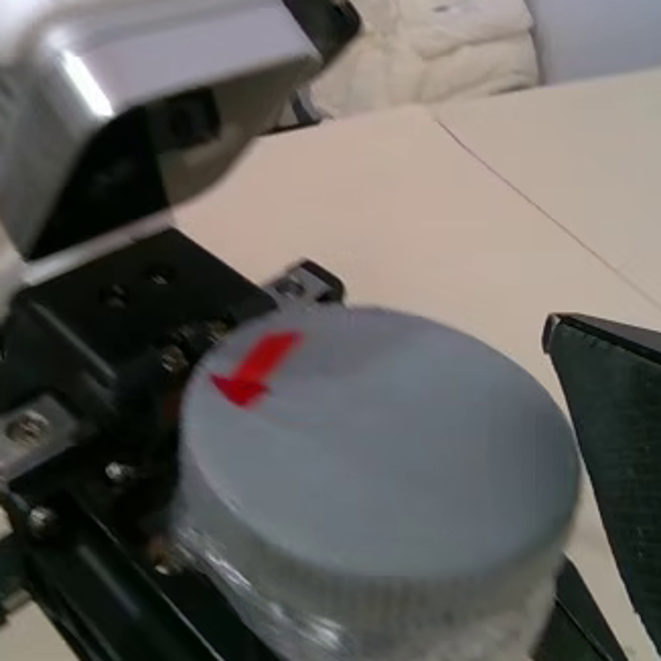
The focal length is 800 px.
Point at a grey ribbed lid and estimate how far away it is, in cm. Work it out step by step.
Pixel: (396, 477)
Edges: (180, 451), (579, 479)
Size in the image = sqrt((579 - 180)^2 + (479 - 451)^2) = 400 px
True size: about 4.7 cm
Depth = focal length * true size / size in the image = 800 * 4.7 / 400 = 9.4 cm
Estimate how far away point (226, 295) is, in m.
0.146
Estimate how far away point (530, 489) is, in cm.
9.1
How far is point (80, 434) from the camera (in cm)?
13.0
